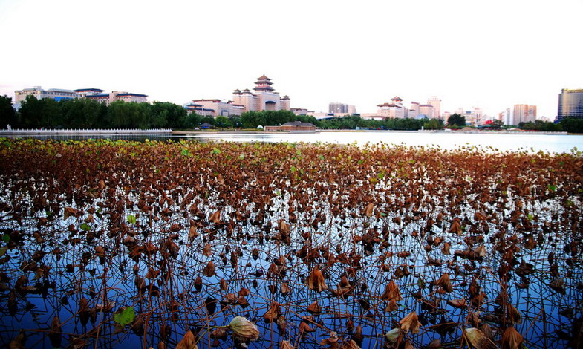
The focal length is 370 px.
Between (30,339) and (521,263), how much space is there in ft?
13.1

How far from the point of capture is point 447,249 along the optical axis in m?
3.10

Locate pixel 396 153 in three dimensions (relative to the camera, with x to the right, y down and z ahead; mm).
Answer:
(3371, -677, 11781)

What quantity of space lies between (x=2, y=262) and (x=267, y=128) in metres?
74.4

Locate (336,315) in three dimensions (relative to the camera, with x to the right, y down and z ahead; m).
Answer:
(0.32, 1.00, 2.61)

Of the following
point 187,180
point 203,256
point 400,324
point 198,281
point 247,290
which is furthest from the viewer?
point 187,180

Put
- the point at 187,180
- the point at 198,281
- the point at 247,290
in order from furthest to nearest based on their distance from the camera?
1. the point at 187,180
2. the point at 198,281
3. the point at 247,290

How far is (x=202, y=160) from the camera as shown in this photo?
8.98 meters

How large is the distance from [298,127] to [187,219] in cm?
6793

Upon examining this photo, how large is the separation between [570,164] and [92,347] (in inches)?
419

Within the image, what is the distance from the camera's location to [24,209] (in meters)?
4.73

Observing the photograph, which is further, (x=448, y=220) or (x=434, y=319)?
(x=448, y=220)

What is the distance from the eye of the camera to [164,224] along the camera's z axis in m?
4.30

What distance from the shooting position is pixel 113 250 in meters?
3.70

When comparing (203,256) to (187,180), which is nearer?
(203,256)

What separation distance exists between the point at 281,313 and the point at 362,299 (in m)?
0.68

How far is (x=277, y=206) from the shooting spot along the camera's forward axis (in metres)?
5.93

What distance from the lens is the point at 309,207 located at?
453 cm

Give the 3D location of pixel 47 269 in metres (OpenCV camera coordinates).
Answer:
(-1.97, 0.76, 2.96)

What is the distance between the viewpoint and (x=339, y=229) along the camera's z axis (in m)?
4.40

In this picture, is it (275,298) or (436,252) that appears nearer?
(275,298)

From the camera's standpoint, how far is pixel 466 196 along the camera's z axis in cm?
629

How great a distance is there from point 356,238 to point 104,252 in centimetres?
233
